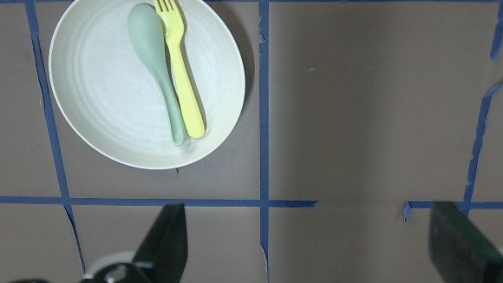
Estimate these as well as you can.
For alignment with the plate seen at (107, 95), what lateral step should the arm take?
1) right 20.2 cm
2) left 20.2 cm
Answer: 2) left 20.2 cm
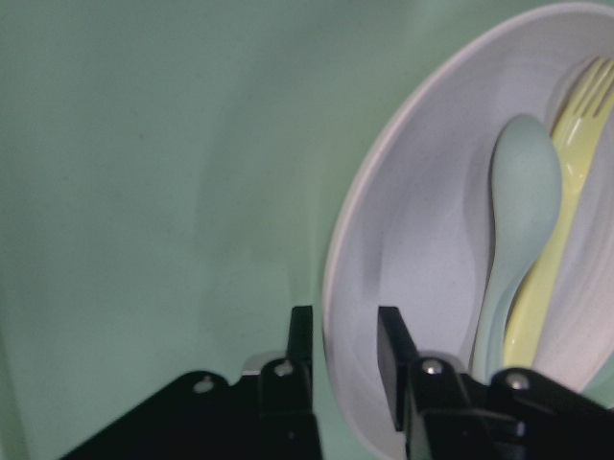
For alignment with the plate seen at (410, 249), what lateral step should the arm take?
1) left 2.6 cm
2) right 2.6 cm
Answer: 2) right 2.6 cm
